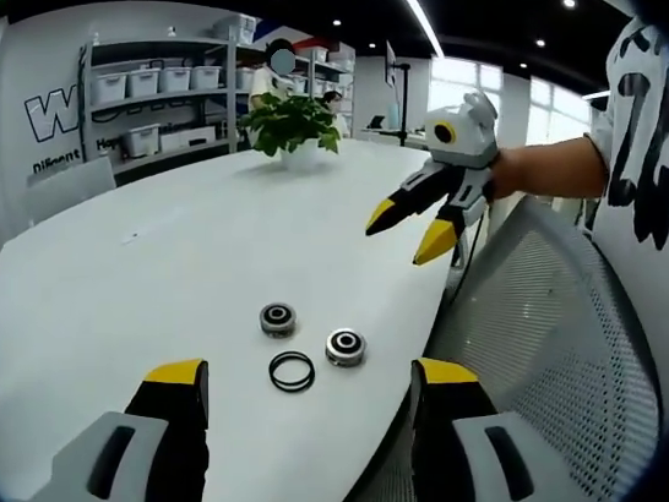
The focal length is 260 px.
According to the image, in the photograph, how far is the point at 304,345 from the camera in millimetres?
268

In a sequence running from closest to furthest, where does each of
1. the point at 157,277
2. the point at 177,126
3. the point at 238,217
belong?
1. the point at 157,277
2. the point at 238,217
3. the point at 177,126

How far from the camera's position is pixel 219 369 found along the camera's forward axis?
0.227 metres

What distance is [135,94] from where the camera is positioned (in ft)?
4.227

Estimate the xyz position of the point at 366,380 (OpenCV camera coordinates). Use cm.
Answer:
(3.3, 12.7, 23.3)

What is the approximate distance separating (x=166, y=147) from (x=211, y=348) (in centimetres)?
249.3

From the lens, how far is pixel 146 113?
1.825 metres

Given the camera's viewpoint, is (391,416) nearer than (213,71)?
Yes

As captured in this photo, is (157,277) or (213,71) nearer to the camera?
(157,277)

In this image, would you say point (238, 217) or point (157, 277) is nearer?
point (157, 277)

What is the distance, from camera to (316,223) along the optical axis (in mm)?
533

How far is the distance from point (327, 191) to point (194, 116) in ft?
8.641

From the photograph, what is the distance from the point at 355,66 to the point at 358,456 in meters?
6.013

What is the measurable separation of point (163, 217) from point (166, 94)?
1.804 m

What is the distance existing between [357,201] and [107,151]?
98.73 inches

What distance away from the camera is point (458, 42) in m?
3.273

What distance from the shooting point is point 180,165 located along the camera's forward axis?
2299mm

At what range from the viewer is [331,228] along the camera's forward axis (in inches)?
20.39

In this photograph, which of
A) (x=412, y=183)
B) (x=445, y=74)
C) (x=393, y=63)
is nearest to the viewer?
(x=412, y=183)

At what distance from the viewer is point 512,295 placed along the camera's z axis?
231 millimetres

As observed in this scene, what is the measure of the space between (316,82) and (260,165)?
309.3cm

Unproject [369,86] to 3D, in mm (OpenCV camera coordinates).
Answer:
(768, -3410, 4593)

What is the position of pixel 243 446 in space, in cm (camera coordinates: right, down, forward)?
(-7.3, 16.4, 16.2)
